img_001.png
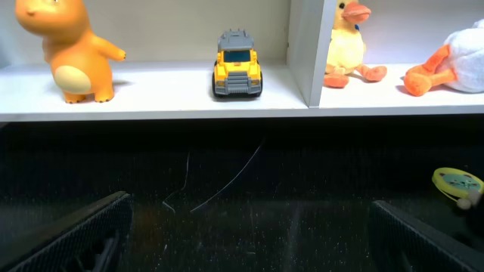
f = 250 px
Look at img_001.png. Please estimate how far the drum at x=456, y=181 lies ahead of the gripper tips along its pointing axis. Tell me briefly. 17.9 cm in the pointing direction.
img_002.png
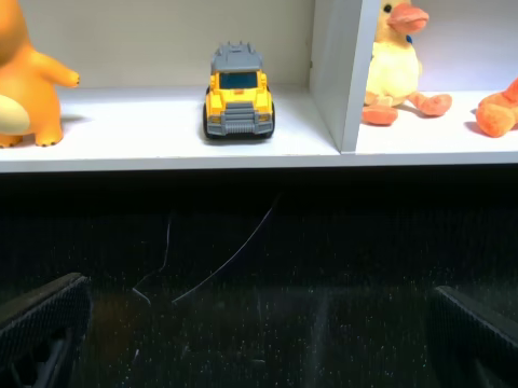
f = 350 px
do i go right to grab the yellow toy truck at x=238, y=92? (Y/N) N.
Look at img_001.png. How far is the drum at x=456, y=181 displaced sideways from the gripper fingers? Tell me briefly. Roughly 24.9 cm right for the drum at x=456, y=181.
